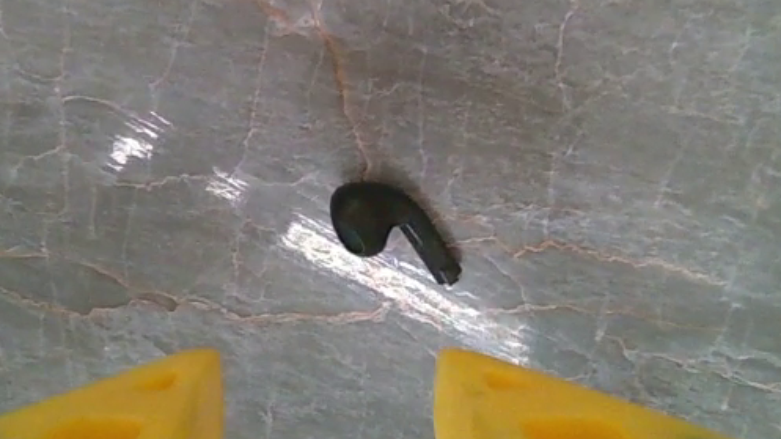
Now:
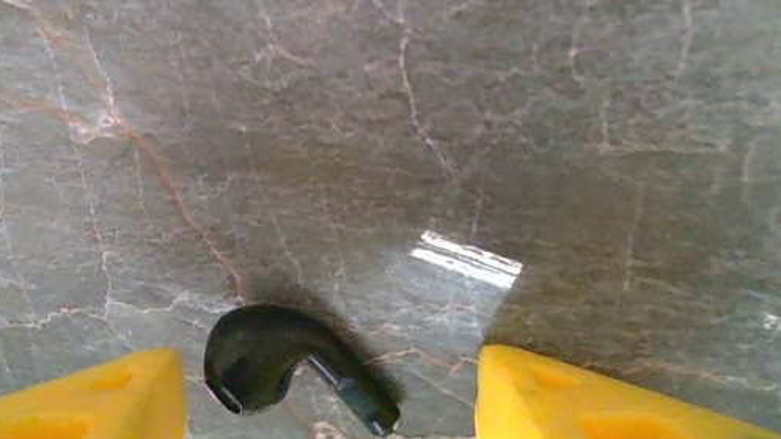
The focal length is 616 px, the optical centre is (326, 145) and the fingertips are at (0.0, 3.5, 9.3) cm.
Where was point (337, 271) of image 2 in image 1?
[455, 169]
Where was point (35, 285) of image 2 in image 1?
[163, 149]
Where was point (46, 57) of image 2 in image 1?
out of view
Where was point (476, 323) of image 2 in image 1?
[546, 221]
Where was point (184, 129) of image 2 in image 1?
[374, 41]
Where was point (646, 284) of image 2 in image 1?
[668, 204]
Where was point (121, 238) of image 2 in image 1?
[275, 119]
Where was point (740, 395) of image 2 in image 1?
[702, 287]
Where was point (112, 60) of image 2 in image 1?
out of view
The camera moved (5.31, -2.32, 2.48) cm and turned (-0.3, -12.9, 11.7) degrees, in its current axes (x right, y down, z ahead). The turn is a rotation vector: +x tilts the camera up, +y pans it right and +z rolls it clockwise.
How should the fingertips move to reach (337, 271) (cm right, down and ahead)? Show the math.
In image 1: (455, 169)
Lens distortion: small
Without the rotation = (455, 169) rotated by (0.3, 12.9, -11.7) degrees = (611, 124)
Parallax in x = 611 - 337 = 274 px
Pixels from centre = 611 - 326 = 285 px
Depth = (focal length * move right - pixels from centre * move ahead) / parallax = (616 * 5.31 - 285 * 2.48) / 274 = (3270.96 - 706.8) / 274 = 2564.16 / 274 = 9.4 cm
Right of the camera = (x - centre x) * depth / focal length = (337 - 326) * 9.4 / 616 = 0.2 cm
Down from the camera = (y - centre y) * depth / focal length = (271 - 145) * 9.4 / 616 = 1.9 cm
Offset = (right, down, depth) - fingertips = (0.2, 1.9, 9.4) - (0.0, 3.5, 9.3) = (0.2, -1.6, 0.1) cm
Between the fingers? maybe
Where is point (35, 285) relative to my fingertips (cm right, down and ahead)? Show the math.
In image 1: (163, 149)
Lens distortion: small
Without the rotation = (163, 149) rotated by (0.3, 12.9, -11.7) degrees = (308, 164)
Parallax in x = 308 - 35 = 273 px
Pixels from centre = 308 - 326 = -18 px
Depth = (focal length * move right - pixels from centre * move ahead) / parallax = (616 * 5.31 - (-18) * 2.48) / 273 = (3270.96 - (-44.64)) / 273 = 3315.6 / 273 = 12.1 cm
Right of the camera = (x - centre x) * depth / focal length = (35 - 326) * 12.1 / 616 = -5.7 cm
Down from the camera = (y - centre y) * depth / focal length = (285 - 145) * 12.1 / 616 = 2.8 cm
Offset = (right, down, depth) - fingertips = (-5.7, 2.8, 12.1) - (0.0, 3.5, 9.3) = (-5.7, -0.7, 2.8) cm
Between the fingers? no
